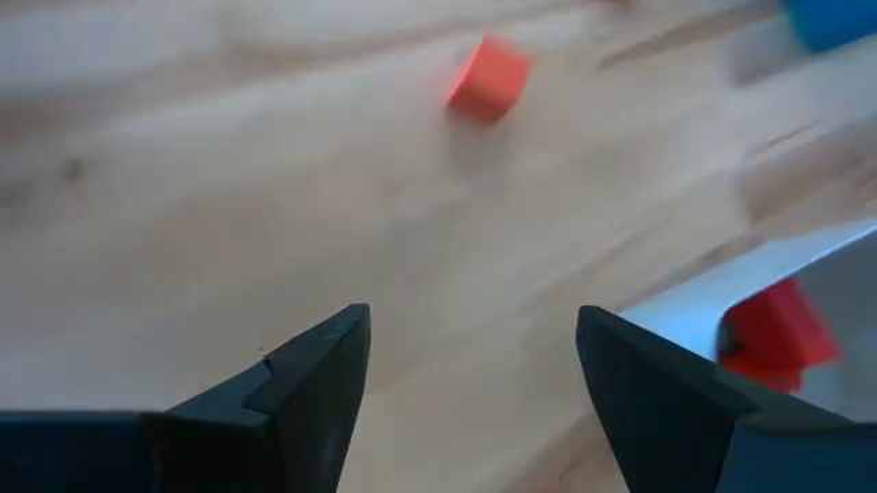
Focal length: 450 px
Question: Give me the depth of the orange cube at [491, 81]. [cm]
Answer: It's roughly 22.1 cm from the lens.

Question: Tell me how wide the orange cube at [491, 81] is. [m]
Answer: roughly 0.031 m

